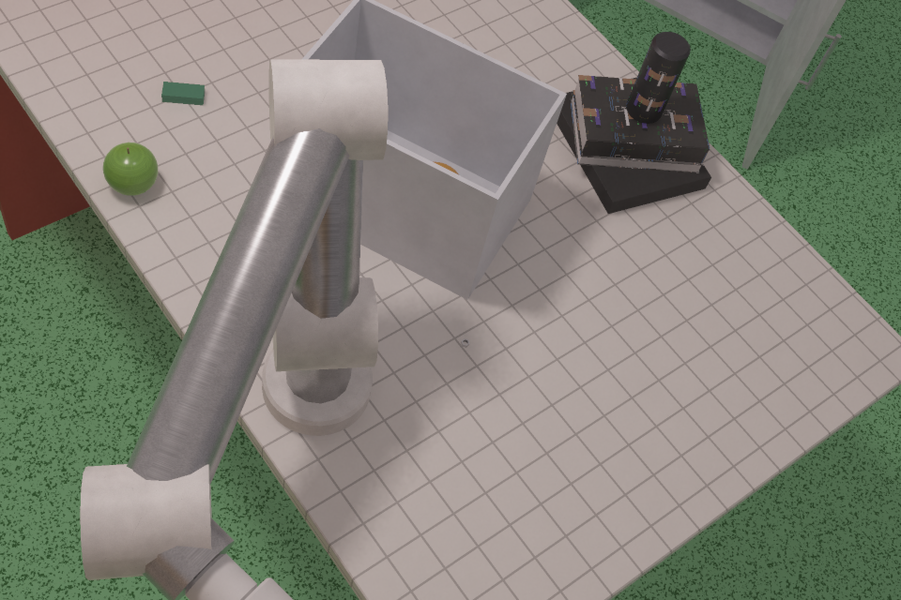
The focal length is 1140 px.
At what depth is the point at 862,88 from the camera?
280.8 cm

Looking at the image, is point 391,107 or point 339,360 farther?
point 391,107

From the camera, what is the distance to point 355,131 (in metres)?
1.115

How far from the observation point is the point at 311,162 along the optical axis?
1.100 meters

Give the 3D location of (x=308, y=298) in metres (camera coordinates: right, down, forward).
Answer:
(-0.152, -0.002, 1.223)

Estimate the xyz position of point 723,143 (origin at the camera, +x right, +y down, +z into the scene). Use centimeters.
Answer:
(62.9, -36.1, 264.0)

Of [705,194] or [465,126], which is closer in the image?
[465,126]

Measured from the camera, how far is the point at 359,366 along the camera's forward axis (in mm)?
1278

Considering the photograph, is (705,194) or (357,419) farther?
(705,194)

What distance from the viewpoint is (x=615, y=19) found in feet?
9.219

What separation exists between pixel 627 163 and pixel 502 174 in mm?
184

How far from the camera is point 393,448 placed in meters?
1.383

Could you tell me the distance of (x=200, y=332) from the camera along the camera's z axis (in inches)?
41.64

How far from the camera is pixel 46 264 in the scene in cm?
220.6

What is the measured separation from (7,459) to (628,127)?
3.958ft

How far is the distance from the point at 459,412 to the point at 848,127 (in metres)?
1.703

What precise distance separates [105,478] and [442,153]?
0.770m

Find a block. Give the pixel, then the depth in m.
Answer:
[183,93], 1.611 m
